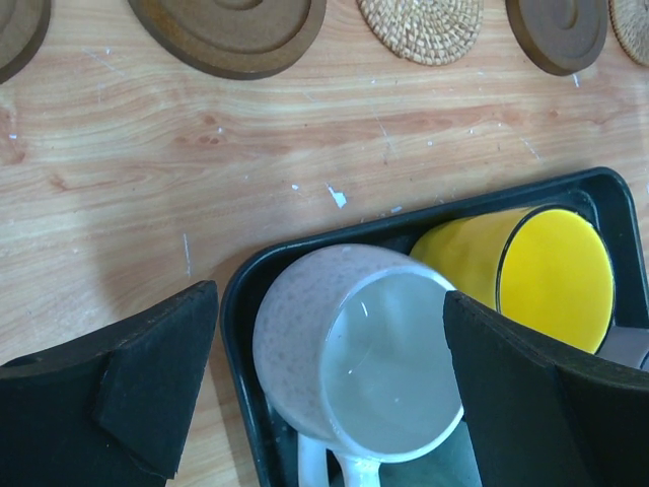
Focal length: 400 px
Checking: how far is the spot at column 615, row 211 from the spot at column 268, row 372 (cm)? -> Roughly 32.5 cm
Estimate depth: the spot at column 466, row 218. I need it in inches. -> Roughly 9.4 in
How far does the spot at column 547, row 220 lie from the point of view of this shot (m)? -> Roughly 0.209 m
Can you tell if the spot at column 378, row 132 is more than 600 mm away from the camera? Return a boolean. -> False
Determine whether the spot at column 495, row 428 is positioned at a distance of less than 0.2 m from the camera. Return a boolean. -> True
